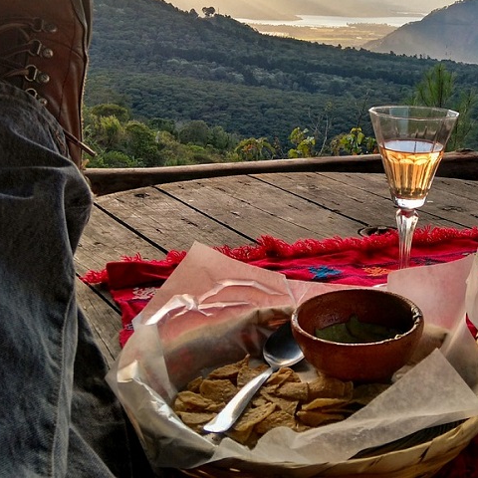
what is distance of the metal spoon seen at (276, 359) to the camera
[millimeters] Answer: 763 millimetres from the camera.
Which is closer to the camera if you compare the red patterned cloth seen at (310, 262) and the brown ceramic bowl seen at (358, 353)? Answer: The brown ceramic bowl sits closer.
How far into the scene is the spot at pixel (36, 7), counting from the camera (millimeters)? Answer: Somewhere near 1369 millimetres.
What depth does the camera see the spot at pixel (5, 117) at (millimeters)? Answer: About 944 millimetres.
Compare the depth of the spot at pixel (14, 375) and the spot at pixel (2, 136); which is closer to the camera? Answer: The nearer one is the spot at pixel (14, 375).
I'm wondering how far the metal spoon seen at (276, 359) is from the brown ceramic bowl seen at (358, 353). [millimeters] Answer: They're about 91 millimetres apart.
